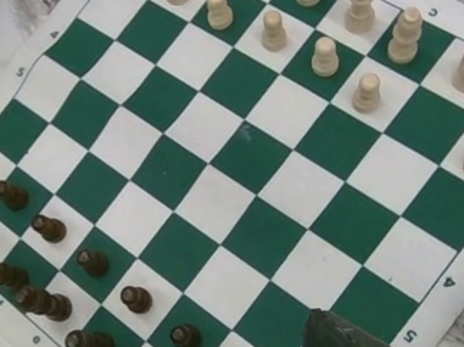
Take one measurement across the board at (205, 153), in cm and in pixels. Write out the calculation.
True size ≈ 33.1 cm
Edges: (39, 30), (444, 331)
Size in the image = √((444 - 39)² + (331 - 30)²) = 505 px
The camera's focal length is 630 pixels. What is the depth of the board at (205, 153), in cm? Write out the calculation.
Distance = focal length · true size / size in the image = 630 · 33.1 / 505 = 41.3 cm
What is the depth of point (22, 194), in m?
0.42
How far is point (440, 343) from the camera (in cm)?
33.8
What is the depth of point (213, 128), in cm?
39.9
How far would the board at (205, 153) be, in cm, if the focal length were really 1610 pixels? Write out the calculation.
Distance = focal length · true size / size in the image = 1610 · 33.1 / 505 = 105.5 cm
